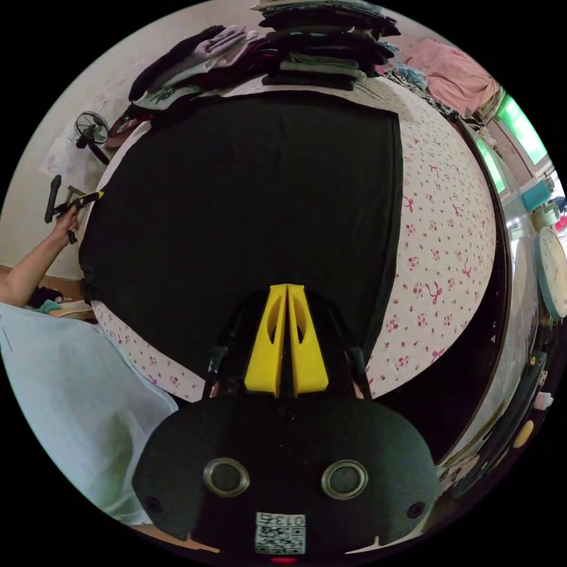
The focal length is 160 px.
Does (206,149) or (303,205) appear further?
(206,149)

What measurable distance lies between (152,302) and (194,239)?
4.20 inches

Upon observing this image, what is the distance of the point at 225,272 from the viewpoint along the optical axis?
7.06 inches

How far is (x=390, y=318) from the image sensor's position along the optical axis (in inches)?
6.24

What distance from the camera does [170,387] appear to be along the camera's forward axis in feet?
0.58

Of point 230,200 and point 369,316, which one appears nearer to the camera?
point 369,316

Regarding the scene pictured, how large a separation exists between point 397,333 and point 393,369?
0.04 metres

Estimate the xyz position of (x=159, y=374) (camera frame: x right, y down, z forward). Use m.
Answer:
(-0.182, 0.127, 0.179)

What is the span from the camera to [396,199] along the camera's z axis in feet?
0.55

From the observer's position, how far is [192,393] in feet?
0.56

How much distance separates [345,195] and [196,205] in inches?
7.83

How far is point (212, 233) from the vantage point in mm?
187

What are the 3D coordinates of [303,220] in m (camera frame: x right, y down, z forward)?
(0.022, -0.076, 0.177)

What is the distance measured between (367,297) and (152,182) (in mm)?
405

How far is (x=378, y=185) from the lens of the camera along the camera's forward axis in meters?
0.17

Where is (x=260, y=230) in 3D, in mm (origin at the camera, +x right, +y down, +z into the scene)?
(-27, -65, 180)

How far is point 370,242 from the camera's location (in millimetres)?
166

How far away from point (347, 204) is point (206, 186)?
19.5 cm

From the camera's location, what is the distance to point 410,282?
6.28 inches

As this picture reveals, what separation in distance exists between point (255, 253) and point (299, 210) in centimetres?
7.1
